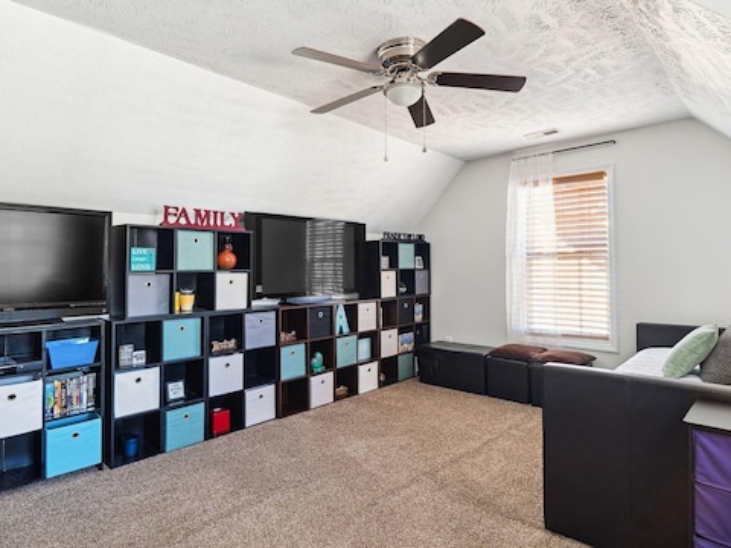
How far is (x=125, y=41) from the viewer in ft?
7.93

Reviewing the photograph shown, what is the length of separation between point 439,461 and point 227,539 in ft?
4.70

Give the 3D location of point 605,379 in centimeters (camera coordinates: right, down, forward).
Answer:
(107, 47, 195)

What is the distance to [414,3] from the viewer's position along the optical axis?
81.6 inches

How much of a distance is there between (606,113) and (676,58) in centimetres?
132

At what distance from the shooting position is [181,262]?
10.7 ft

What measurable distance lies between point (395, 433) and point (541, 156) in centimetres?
319

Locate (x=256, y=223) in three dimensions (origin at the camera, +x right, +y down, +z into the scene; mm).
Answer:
(-999, -466, 3976)

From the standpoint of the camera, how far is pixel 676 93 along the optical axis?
3209 mm

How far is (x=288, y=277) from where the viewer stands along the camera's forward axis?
4.24 metres

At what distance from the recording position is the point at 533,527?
2187 mm

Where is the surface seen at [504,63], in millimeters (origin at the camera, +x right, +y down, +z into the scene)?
(866, -1312, 2719)

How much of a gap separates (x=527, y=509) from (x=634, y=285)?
2716 millimetres

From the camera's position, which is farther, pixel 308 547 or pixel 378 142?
pixel 378 142

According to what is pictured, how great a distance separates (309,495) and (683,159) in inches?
162

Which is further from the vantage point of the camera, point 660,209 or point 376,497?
point 660,209

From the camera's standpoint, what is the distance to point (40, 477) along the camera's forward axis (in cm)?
271

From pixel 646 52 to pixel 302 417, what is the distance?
3636 mm

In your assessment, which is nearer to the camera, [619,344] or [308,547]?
[308,547]

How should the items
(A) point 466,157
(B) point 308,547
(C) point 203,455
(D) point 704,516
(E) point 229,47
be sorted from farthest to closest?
(A) point 466,157 > (C) point 203,455 > (E) point 229,47 > (B) point 308,547 > (D) point 704,516

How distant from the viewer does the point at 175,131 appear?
118 inches

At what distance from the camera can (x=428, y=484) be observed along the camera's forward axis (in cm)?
263

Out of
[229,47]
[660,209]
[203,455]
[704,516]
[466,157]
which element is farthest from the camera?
[466,157]
